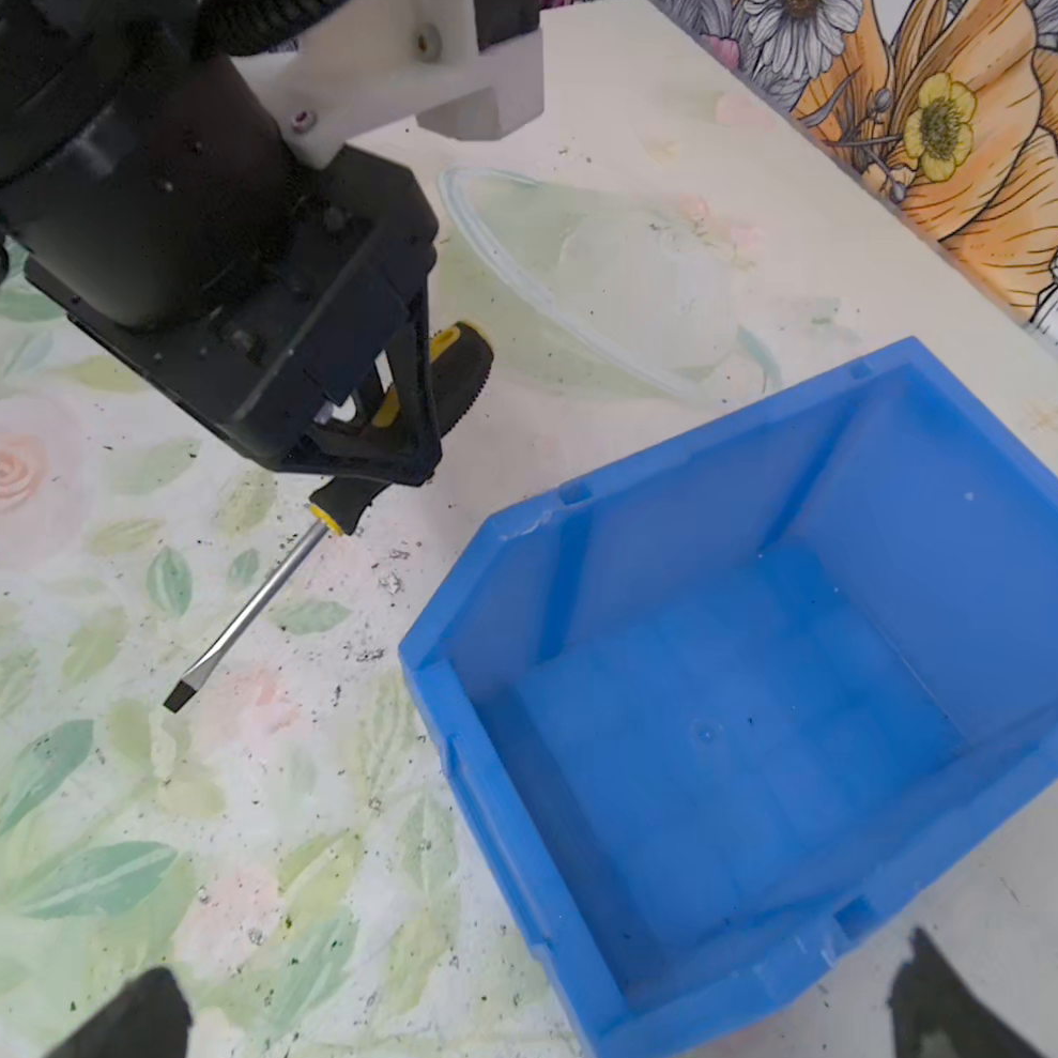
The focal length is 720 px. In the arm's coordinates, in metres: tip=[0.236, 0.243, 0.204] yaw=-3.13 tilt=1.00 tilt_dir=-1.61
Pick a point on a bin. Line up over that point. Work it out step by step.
Bin: pixel (701, 518)
Spot straight below the gripper: (482, 1029)
Offset right in the image ≈ 0.083 m
Offset up in the image ≈ 0.174 m
Image right, in the arm's axes = (cos(yaw), sin(yaw)) = (cos(-3.13), sin(-3.13)) = (-1.000, -0.012)
Image up, in the arm's axes = (-sin(yaw), cos(yaw)) = (0.012, -1.000)
Move = offset right * image right + offset up * image up = 0.083 * (-1.000, -0.012) + 0.174 * (0.012, -1.000) = (-0.081, -0.175) m
New position = tip + move = (0.236, 0.243) + (-0.081, -0.175) = (0.155, 0.068) m
Length of the move = sqrt((-0.081)^2 + (-0.175)^2) = 0.193 m
Lined up before moving (within 0.02 m)? 0.193 >= 0.02, so no
